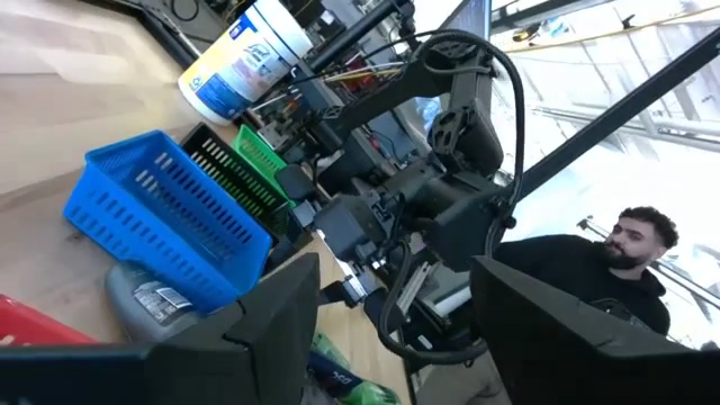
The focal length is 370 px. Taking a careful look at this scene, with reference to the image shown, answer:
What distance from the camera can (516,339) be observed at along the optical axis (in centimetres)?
8.1

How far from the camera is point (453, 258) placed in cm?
30.9

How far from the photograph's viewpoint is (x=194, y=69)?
61.2 cm

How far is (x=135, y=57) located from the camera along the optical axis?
548mm

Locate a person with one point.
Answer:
[614, 280]

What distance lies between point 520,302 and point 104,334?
0.901ft

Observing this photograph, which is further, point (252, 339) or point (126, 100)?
point (126, 100)

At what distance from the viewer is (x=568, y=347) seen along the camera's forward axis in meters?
0.064

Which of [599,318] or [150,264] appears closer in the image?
[599,318]

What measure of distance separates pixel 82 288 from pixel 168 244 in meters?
0.060

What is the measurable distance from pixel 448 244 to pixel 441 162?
8.6 centimetres

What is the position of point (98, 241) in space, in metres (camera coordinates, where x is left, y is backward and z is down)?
(0.205, -0.279, 0.027)

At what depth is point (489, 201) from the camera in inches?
11.83

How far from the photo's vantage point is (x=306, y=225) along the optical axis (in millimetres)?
366

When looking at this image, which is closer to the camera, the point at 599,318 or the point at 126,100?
the point at 599,318

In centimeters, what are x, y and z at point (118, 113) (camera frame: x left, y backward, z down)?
(28.5, -42.0, -10.8)

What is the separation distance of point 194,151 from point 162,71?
0.251 m

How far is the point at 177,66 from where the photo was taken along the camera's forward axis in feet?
2.187
